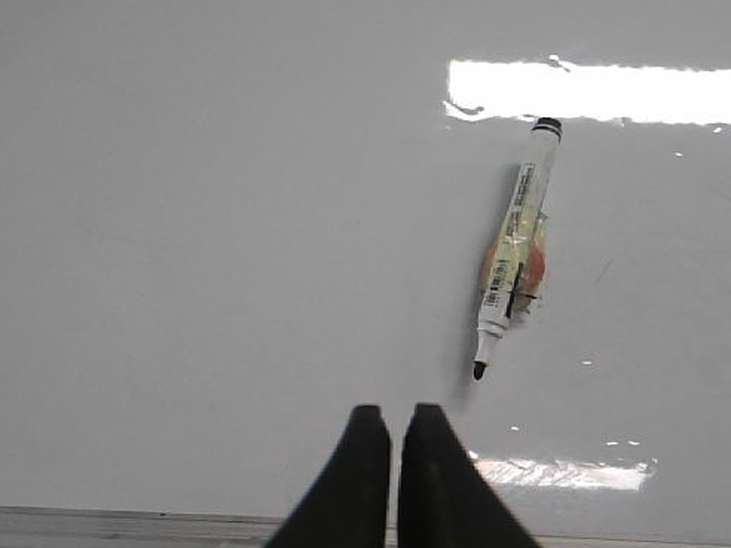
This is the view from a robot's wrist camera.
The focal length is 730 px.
Query: Find the depth of the point at (327, 533).
Result: About 7.9 cm.
Query: Report the depth value at the grey edge rail at (250, 530).
Result: About 32.6 cm.
Query: Checking: how far is the point at (299, 449) from my camera right now?
Result: About 33.8 cm.
